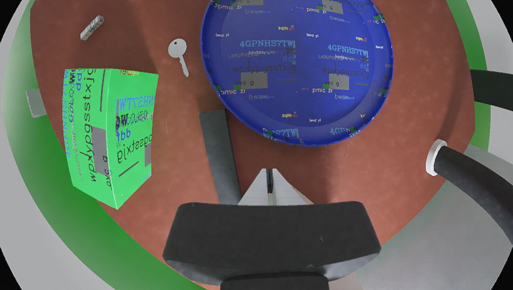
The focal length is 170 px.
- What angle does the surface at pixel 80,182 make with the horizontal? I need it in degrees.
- 0 deg
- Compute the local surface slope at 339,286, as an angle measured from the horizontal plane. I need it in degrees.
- 90 deg
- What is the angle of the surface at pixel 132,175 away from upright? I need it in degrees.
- 0 deg
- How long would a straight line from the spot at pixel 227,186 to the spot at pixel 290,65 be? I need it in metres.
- 0.180 meters
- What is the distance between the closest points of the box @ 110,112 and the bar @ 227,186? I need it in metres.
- 0.074 meters
